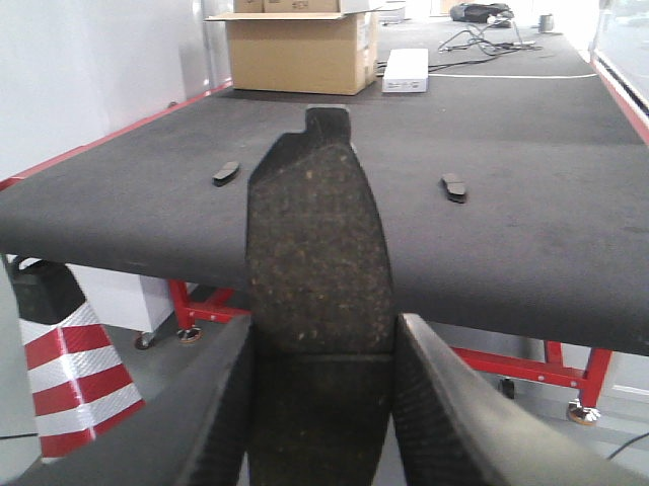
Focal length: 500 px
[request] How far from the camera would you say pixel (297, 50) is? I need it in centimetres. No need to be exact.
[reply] 161 centimetres.
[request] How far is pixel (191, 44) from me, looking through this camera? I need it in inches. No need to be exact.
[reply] 67 inches.
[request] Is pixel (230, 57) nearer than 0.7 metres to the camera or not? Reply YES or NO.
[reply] NO.
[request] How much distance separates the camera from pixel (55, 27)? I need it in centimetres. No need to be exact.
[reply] 123 centimetres.
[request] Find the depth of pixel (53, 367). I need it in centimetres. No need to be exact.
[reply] 114 centimetres.
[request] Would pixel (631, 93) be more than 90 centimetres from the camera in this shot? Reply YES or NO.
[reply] YES.
